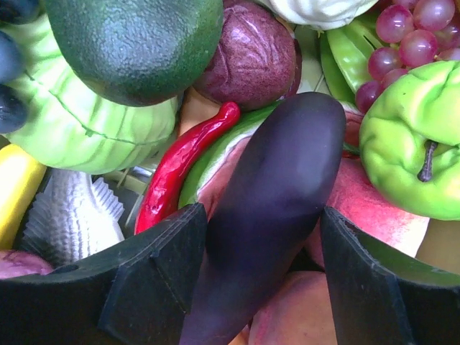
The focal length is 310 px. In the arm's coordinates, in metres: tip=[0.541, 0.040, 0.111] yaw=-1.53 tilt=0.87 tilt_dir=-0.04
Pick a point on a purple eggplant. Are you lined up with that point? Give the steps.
Purple eggplant: at (272, 201)
Spot straight below the gripper: (261, 210)
Error right in the picture ~ 0.002 m
Error up in the picture ~ 0.007 m
Picture right, in the arm's axes = (cos(yaw), sin(yaw)) = (cos(-1.53), sin(-1.53)) = (0.041, -0.999)
Picture up, in the arm's axes = (-sin(yaw), cos(yaw)) = (0.999, 0.041)
Move = error right * picture right + error up * picture up = 0.002 * (0.041, -0.999) + 0.007 * (0.999, 0.041) = (0.007, -0.002) m
Target = tip + move = (0.541, 0.040) + (0.007, -0.002) = (0.548, 0.038) m
Length of the move = sqrt(0.007**2 + (-0.002)**2) = 0.007 m
Lined up (within 0.02 m)? 0.007 < 0.02, so yes
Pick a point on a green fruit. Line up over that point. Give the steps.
Green fruit: at (454, 104)
Spot straight below the gripper: (261, 210)
Error right in the picture ~ 0.065 m
Error up in the picture ~ 0.043 m
Picture right, in the arm's axes = (cos(yaw), sin(yaw)) = (cos(-1.53), sin(-1.53)) = (0.041, -0.999)
Picture up, in the arm's axes = (-sin(yaw), cos(yaw)) = (0.999, 0.041)
Move = error right * picture right + error up * picture up = 0.065 * (0.041, -0.999) + 0.043 * (0.999, 0.041) = (0.046, -0.063) m
Target = tip + move = (0.541, 0.040) + (0.046, -0.063) = (0.587, -0.023) m
Length of the move = sqrt(0.046**2 + (-0.063)**2) = 0.078 m
Lined up already (within 0.02 m)? 0.078 >= 0.02, so no
